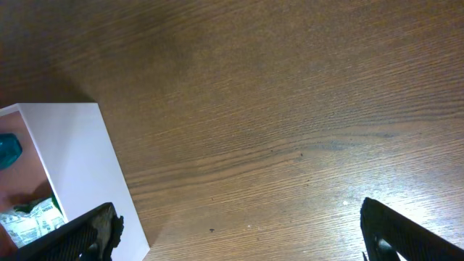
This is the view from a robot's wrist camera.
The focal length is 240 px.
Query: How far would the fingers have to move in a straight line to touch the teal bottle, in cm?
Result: 32.1
